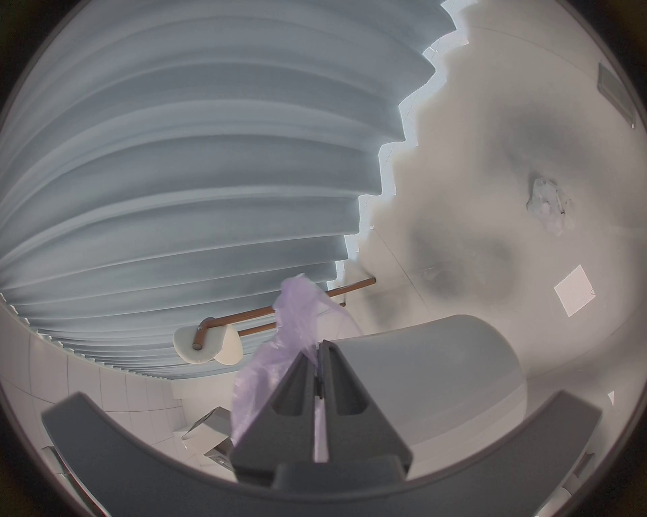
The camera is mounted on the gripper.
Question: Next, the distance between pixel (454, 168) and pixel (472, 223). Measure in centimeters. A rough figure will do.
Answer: approx. 15 cm

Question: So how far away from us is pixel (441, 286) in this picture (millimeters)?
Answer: approx. 466 mm

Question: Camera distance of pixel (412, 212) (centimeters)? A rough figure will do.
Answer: approx. 52 cm

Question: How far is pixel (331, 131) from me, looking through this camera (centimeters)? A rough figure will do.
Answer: approx. 46 cm

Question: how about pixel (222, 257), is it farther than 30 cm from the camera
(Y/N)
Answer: Y

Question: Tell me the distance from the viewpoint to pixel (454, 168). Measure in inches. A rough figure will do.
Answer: approx. 14 in

